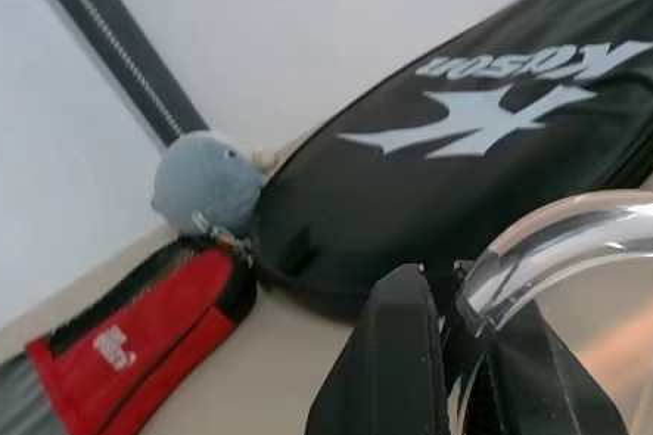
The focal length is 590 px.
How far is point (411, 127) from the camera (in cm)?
34.1
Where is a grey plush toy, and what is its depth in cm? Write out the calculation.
Position in the image: (208, 185)
Edges: (157, 169), (255, 202)
Span in the image = √((255 - 157)² + (202 - 169)²) = 103 px
Physical span ≈ 6.7 cm
Distance from the camera = focal length · physical span / span in the image = 590 · 6.7 / 103 = 38.4 cm
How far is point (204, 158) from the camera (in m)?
0.355
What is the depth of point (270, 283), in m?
0.319
